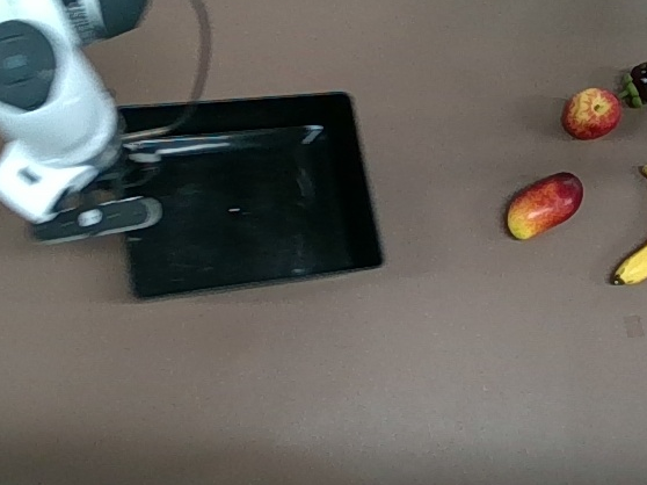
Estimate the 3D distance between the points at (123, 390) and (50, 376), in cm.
10.1
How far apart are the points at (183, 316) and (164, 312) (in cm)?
2.8
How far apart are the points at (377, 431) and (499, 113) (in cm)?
50.3
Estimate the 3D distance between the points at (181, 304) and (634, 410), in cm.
62.6
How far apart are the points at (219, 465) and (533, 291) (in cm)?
49.2
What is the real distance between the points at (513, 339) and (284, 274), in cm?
32.6
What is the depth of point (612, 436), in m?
0.997
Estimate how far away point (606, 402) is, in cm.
101.1
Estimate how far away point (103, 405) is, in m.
1.009
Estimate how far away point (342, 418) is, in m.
1.007
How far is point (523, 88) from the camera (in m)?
1.161
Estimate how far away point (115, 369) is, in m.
1.025
